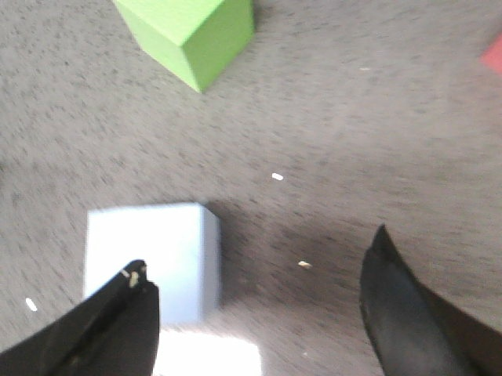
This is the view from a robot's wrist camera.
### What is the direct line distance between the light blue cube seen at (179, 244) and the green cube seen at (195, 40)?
12.0 cm

